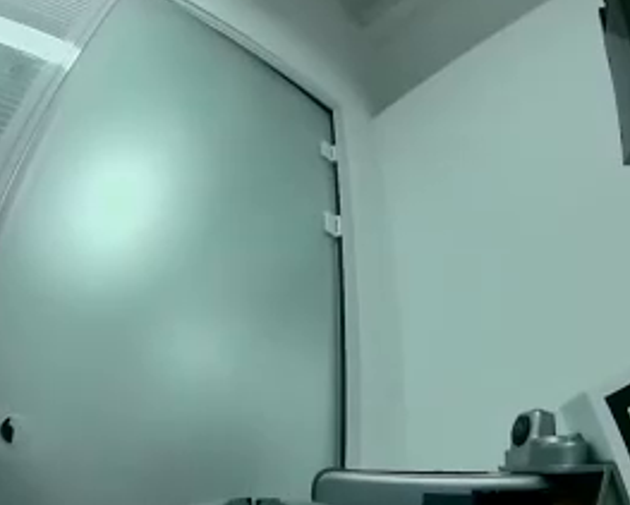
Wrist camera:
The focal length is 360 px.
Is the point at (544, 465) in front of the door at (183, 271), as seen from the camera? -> yes
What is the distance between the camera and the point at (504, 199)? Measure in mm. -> ~1076 mm
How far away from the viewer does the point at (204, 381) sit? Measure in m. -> ~0.638 m
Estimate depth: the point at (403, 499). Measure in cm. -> ~12.8 cm
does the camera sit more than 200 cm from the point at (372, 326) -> no
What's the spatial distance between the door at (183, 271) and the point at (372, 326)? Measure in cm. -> ~56.7 cm
